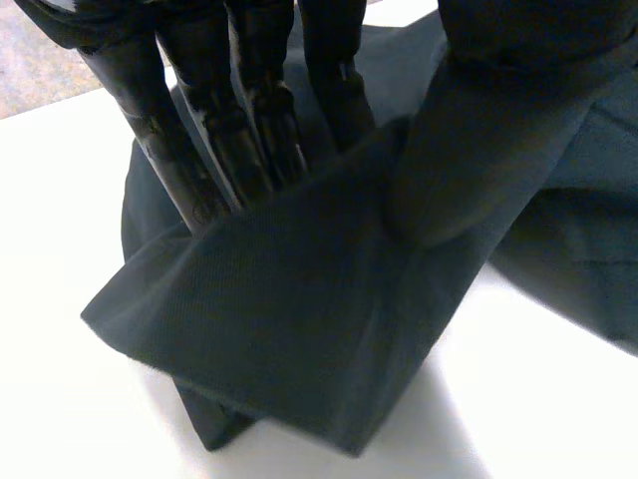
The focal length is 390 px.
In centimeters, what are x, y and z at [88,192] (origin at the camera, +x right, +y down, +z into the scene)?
(-22.0, -4.8, 37.0)

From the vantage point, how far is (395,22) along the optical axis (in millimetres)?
531

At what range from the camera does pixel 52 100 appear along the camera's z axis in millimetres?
584

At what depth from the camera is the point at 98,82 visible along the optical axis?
0.585 m

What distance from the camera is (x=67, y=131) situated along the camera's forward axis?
46.1cm

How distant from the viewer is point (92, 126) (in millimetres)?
459

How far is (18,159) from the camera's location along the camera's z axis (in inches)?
16.48

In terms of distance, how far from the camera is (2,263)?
0.316 meters

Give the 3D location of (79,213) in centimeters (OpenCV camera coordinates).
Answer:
(-21.8, -2.7, 35.2)

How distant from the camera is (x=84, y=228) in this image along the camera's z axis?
33.8 centimetres

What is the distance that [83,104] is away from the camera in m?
0.522
